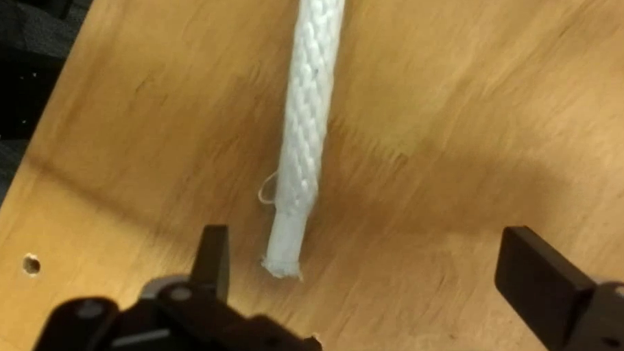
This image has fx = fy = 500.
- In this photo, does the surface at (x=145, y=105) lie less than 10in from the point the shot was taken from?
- yep
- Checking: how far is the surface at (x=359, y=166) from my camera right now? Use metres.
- I'd estimate 0.205m.
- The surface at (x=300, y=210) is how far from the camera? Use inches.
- Looks like 7.7in.
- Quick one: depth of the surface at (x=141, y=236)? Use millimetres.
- It's roughly 217mm from the lens.
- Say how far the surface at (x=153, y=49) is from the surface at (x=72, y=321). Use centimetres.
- Around 13.6cm.
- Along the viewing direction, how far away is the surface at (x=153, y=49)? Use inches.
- I'd say 8.1in.
